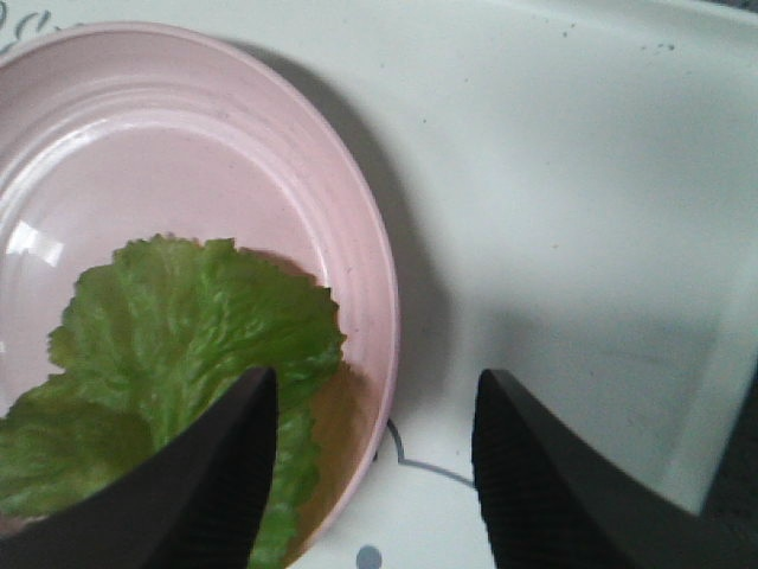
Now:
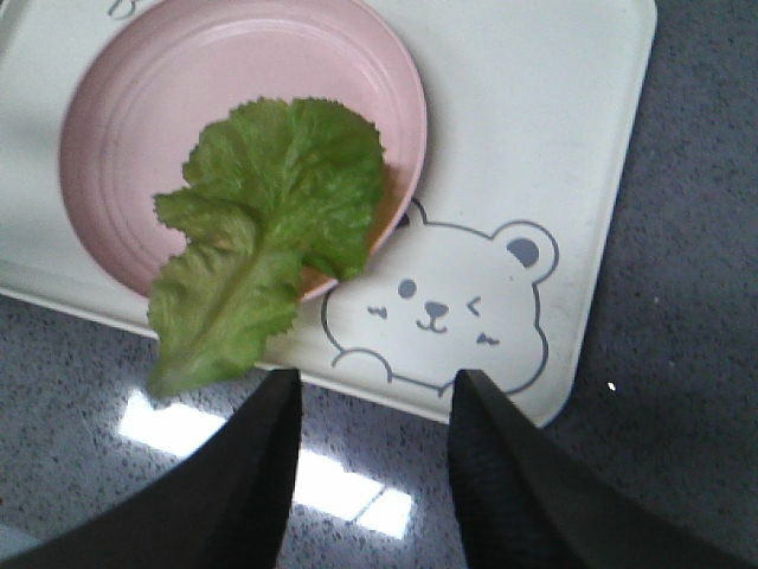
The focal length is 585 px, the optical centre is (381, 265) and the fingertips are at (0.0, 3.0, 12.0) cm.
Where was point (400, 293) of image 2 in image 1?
[359, 566]
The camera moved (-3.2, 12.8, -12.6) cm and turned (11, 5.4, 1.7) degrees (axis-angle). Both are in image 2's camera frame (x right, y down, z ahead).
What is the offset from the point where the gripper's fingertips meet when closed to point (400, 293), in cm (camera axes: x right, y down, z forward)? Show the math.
Match in image 1: (359, 566)
Lens distortion: small
Corrected for the turn = (359, 566) rotated by (-11, -5.4, -1.7) degrees = (309, 731)
Parallax in y = 731 - 293 = 438 px
Pixels from centre = 731 - 265 = 466 px
Depth = (focal length · move down - pixels from centre · move ahead) / parallax = (585 · 12.8 - 466 · (-12.6)) / 438 = (7488 - (-5871.6)) / 438 = 13359.6 / 438 = 30.5 cm
Right of the camera = (x - centre x) · depth / focal length = (400 - 381) · 30.5 / 585 = 1.0 cm
Down from the camera = (y - centre y) · depth / focal length = (293 - 265) · 30.5 / 585 = 1.5 cm
Offset = (right, down, depth) - fingertips = (1.0, 1.5, 30.5) - (0.0, 3.0, 12.0) = (1.0, -1.5, 18.5) cm
Is that point where the fingertips would close? no
